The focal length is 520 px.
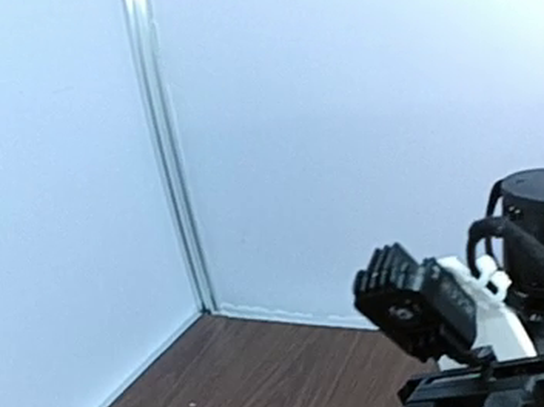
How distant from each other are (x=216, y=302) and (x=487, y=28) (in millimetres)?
658

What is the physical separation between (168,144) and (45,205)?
26.2 centimetres

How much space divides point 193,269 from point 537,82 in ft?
2.124

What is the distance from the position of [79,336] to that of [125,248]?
0.161 meters

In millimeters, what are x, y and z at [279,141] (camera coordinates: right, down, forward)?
(11, -94, 784)

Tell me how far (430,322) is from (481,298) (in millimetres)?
29

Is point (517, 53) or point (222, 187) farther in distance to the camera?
point (222, 187)

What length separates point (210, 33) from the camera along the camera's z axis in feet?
2.557

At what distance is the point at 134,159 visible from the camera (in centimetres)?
82.4

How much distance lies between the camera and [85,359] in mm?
700

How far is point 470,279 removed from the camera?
20.5cm

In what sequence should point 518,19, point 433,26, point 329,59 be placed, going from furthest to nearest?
point 329,59 → point 433,26 → point 518,19

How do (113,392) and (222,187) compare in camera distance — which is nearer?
(113,392)

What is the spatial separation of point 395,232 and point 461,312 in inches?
21.95

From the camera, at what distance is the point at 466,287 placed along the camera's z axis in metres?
0.206

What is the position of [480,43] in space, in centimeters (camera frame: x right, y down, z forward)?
(25.6, -20.8, 60.1)

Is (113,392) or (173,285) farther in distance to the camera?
(173,285)

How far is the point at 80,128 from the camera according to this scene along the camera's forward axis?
0.729m

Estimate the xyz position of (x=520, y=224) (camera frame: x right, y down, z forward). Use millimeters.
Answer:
(130, 9, 251)

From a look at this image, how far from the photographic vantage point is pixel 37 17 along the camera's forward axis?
655 millimetres

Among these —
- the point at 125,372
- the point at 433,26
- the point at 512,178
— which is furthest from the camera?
the point at 125,372

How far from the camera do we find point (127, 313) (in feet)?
2.586

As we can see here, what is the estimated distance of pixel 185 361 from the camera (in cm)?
76.4
